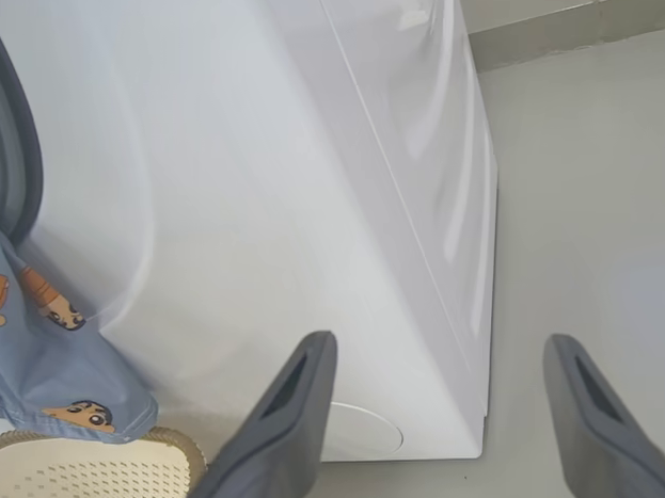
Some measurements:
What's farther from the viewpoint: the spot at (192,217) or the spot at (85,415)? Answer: The spot at (85,415)
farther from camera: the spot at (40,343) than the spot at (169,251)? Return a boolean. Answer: True
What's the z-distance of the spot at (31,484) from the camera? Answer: 511 mm
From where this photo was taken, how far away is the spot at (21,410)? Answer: 360 mm
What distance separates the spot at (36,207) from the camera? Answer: 319 mm
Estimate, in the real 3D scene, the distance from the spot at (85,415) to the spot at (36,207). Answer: 137 mm
